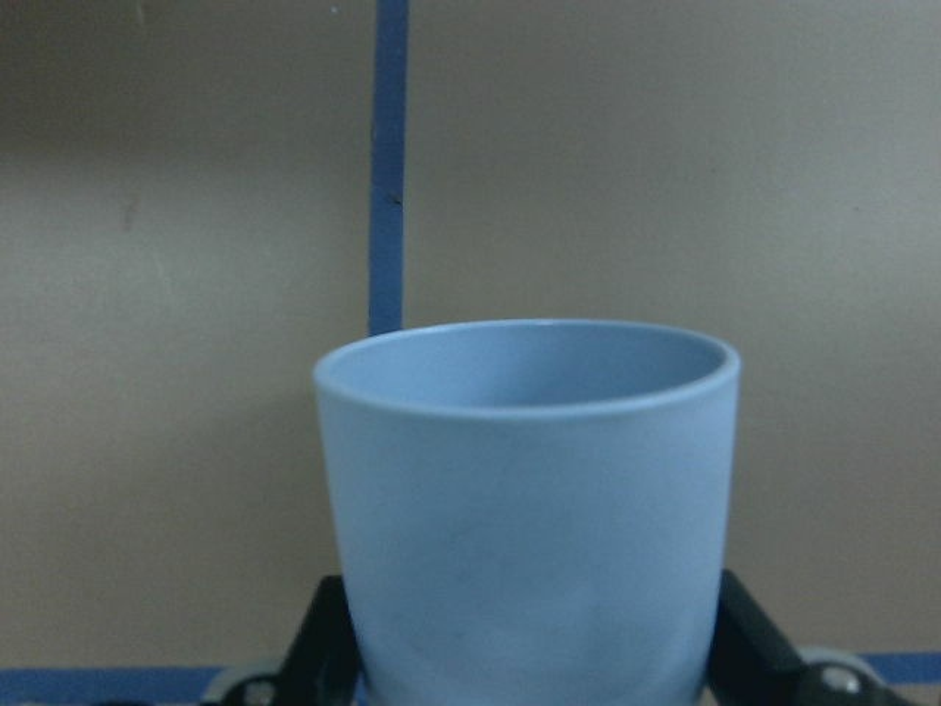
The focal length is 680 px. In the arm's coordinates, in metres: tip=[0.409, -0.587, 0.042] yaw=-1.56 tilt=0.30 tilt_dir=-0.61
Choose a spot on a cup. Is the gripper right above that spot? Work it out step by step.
Cup: pixel (530, 500)
Going straight down, the gripper lands at: (523, 599)
Error right in the picture ≈ -0.007 m
Error up in the picture ≈ 0.026 m
Picture right, in the arm's axes = (cos(yaw), sin(yaw)) = (cos(-1.56), sin(-1.56)) = (0.011, -1.000)
Picture up, in the arm's axes = (-sin(yaw), cos(yaw)) = (1.000, 0.011)
Move = error right × picture right + error up × picture up = -0.007 × (0.011, -1.000) + 0.026 × (1.000, 0.011) = (0.026, 0.007) m
Target = tip + move = (0.409, -0.587) + (0.026, 0.007) = (0.435, -0.580) m
Distance to move = √(0.026² + 0.007²) = 0.027 m
Lined up (within 0.02 m)? 0.027 ≥ 0.02, so no
